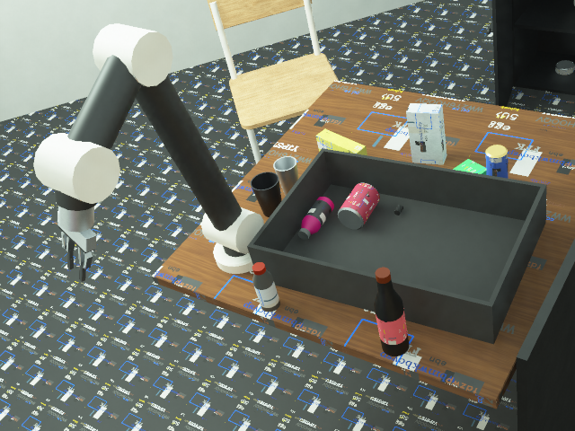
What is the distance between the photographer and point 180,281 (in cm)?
198.0

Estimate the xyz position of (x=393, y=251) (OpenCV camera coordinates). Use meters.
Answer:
(0.261, 0.090, 1.898)

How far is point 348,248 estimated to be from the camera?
194.0cm

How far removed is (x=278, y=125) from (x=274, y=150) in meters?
1.53

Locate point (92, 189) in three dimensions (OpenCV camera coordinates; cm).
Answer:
(-35.6, -4.7, 139.8)

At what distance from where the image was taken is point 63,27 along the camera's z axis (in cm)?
420.2

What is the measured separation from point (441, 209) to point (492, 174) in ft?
0.51

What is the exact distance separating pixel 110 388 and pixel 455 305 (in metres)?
1.60

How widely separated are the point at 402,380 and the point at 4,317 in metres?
1.69

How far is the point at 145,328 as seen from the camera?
2.97 meters

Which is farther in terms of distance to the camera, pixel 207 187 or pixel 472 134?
pixel 472 134

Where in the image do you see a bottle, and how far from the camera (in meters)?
(315, 217), 1.984 meters

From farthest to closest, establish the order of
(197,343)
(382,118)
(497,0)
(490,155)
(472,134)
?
(497,0)
(197,343)
(382,118)
(472,134)
(490,155)

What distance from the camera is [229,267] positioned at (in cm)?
194.1

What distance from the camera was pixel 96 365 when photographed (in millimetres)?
2875

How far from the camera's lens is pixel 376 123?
2.33 meters

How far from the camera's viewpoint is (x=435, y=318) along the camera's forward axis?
1671mm

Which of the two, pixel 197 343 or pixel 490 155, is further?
pixel 197 343
